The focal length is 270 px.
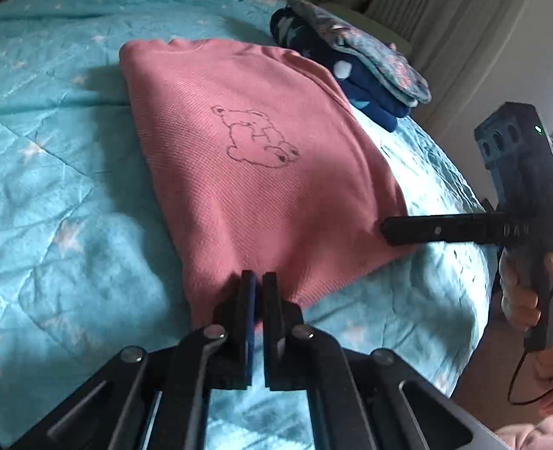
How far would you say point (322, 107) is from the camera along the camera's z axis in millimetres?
216

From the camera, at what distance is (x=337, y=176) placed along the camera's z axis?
0.17 meters

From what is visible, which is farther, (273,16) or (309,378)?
(273,16)

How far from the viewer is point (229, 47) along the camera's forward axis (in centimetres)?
22.1

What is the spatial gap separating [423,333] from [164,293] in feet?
0.54

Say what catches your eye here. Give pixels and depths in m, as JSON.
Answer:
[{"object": "line-drawn bear", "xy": [256, 138], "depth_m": 0.157}]

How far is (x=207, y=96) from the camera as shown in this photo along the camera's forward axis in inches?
6.14

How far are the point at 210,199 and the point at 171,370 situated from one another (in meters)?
0.08

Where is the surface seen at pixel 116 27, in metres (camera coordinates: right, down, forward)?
(-0.245, -0.308, 0.267)

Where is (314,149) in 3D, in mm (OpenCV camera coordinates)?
(27, -53, 178)

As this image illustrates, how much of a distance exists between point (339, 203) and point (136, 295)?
128 mm

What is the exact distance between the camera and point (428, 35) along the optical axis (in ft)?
2.50

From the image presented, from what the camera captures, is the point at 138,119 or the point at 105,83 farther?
the point at 105,83

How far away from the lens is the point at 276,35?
1.496 feet

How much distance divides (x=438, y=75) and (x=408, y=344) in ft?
3.75

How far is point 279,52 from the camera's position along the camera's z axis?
237mm

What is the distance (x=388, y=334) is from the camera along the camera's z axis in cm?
14.0

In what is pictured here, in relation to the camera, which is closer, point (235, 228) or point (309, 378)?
point (309, 378)
